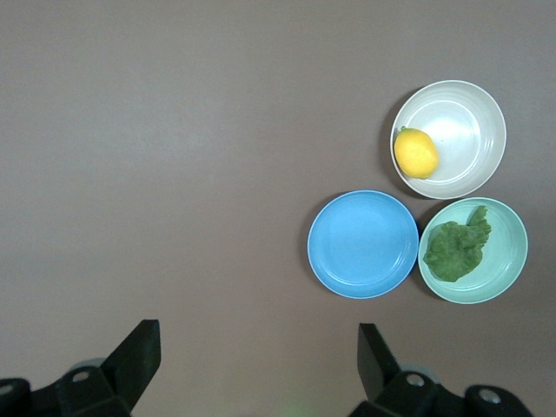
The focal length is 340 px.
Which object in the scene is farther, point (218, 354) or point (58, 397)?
point (218, 354)

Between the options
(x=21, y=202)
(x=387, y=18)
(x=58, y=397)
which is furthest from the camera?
(x=21, y=202)

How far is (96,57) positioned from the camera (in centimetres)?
56.3

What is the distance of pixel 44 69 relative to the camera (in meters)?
0.565

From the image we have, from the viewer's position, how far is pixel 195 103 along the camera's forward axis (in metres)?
0.576

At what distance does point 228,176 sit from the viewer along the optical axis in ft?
1.957

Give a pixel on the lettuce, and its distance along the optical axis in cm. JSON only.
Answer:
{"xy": [456, 248], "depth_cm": 59.9}

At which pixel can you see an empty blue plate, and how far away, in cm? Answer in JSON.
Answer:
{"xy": [363, 243], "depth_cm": 60.8}

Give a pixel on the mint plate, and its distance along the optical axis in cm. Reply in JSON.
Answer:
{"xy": [504, 273], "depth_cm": 60.1}

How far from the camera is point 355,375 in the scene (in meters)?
0.658

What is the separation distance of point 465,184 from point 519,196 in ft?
0.380

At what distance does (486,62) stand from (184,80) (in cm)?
51.6

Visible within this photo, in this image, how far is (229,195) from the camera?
60.2 cm

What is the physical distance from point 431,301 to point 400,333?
0.274 feet

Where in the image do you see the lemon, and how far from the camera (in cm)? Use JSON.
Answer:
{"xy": [415, 154], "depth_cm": 53.0}

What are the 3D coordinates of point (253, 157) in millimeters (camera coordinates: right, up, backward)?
(-48, 96, -592)

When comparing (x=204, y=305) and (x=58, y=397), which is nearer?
(x=58, y=397)

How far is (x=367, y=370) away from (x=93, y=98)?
622mm

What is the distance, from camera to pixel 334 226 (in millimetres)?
603

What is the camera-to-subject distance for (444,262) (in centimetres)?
60.1

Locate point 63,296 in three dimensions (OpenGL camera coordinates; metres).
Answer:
(-0.410, -0.159, -0.630)

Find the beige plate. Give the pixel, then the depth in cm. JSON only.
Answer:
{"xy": [468, 122], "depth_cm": 57.5}
